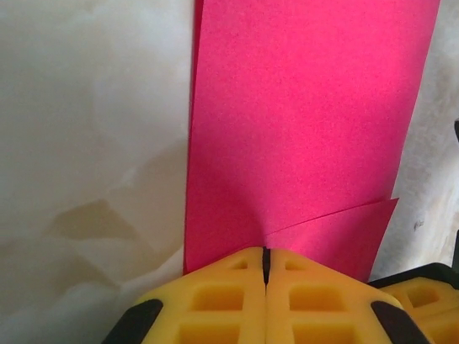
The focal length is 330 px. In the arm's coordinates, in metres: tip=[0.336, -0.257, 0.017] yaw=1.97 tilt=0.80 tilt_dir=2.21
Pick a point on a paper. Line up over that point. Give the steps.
Paper: pixel (317, 28)
Where the gripper would land: (258, 260)
Error right in the picture ≈ 0.020 m
Error up in the picture ≈ 0.064 m
Picture right, in the arm's axes = (cos(yaw), sin(yaw)) = (cos(1.97), sin(1.97)) = (-0.389, 0.921)
Picture up, in the arm's axes = (-sin(yaw), cos(yaw)) = (-0.921, -0.389)
Move = error right × picture right + error up × picture up = 0.020 × (-0.389, 0.921) + 0.064 × (-0.921, -0.389) = (-0.067, -0.006) m
Goal = tip + move = (0.336, -0.257) + (-0.067, -0.006) = (0.269, -0.263) m
Distance to move = √((-0.067)² + (-0.006)²) = 0.067 m
Already lined up (within 0.02 m)? 0.067 ≥ 0.02, so no
